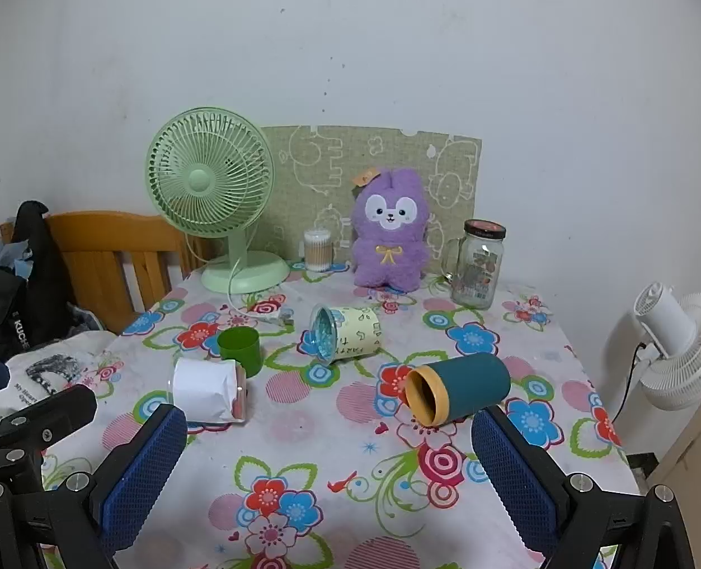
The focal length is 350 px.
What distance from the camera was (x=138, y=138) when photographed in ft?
2.14

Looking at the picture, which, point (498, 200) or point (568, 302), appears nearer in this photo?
point (498, 200)

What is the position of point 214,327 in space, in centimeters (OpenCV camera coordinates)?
(-20.4, 6.4, 48.7)

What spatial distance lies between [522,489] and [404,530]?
0.21 meters

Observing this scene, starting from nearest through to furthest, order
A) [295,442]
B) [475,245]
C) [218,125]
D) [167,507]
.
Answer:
[167,507] < [295,442] < [218,125] < [475,245]

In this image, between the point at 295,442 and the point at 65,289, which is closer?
the point at 295,442

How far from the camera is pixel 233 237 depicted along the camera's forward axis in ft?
2.01

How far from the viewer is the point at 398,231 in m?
0.58

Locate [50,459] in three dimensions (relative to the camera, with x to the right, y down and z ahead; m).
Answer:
(-0.321, 0.182, 0.225)

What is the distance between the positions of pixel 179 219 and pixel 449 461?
1.687 ft

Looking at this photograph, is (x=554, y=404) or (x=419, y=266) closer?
(x=554, y=404)

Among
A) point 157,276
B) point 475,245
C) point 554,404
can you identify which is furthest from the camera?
point 157,276

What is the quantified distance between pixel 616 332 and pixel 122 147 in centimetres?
132.6

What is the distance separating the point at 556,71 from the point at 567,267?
42.2cm

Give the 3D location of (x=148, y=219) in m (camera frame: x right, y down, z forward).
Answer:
(-0.465, -0.160, 0.693)

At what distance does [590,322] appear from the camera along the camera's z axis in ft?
2.28

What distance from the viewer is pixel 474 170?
0.61 metres

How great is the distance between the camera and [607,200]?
0.58 meters

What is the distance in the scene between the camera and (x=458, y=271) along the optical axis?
0.57m

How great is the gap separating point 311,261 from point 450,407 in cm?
44.7

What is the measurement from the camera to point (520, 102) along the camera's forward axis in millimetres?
540

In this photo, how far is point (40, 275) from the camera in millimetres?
653

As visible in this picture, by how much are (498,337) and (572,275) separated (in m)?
0.34
